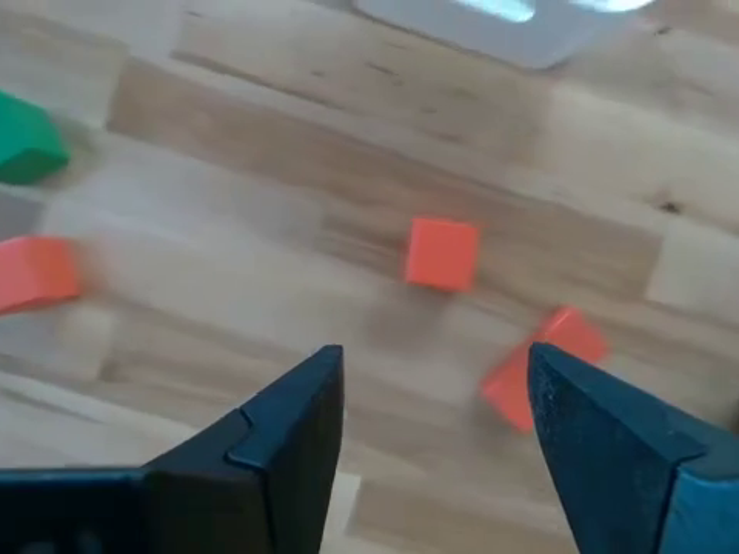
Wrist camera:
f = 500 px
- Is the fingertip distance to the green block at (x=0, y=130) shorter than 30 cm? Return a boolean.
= true
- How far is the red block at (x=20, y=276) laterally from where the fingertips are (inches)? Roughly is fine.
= left: 7
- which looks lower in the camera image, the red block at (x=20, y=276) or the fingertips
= the fingertips
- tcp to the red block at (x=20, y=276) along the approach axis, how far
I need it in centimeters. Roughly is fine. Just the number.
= 11
